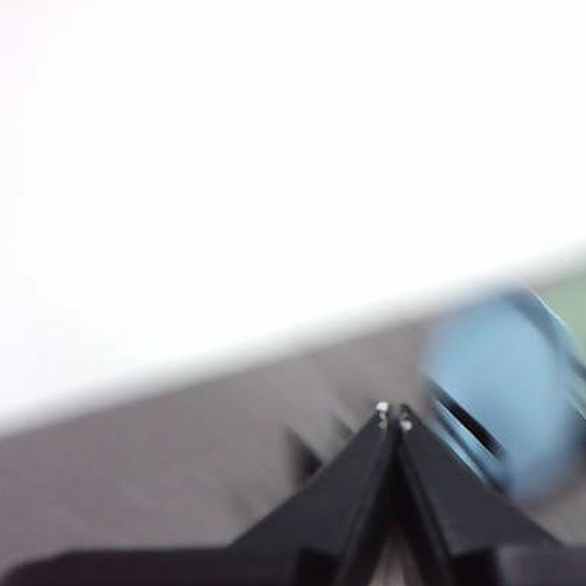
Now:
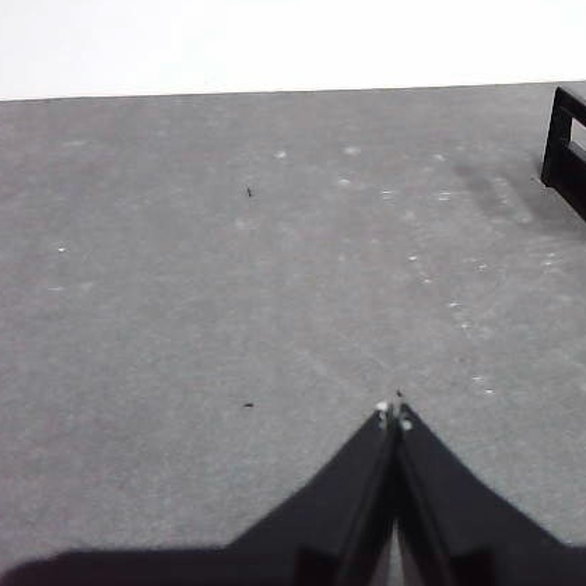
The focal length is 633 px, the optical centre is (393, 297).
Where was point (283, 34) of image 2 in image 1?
[47, 367]
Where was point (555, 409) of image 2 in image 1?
out of view
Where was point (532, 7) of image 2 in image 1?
[271, 294]
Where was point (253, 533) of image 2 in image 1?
on the gripper
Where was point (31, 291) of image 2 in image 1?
out of view
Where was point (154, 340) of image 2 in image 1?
out of view
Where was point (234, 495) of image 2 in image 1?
out of view
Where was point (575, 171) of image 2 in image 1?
hidden
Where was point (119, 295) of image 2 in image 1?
out of view
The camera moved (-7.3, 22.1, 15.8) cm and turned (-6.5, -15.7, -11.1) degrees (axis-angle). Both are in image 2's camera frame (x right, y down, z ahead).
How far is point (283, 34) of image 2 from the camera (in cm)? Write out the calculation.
Same point in image 1: (47, 367)
Lens distortion: small
Without the rotation = (47, 367) rotated by (6.5, 15.7, 11.1) degrees = (247, 246)
Shift in y = 246 - 34 = 212 px
Pixels from centre = 246 - 297 = -51 px
Depth = (focal length * move down - pixels from centre * move ahead) / shift = (633 * 22.1 - (-51) * 15.8) / 212 = (13989.3 - (-805.8)) / 212 = 14795.1 / 212 = 69.8 cm
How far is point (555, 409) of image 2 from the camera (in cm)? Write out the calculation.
Same point in image 1: out of view, so can't triangulate
Depth by eye ~ 30.7 cm
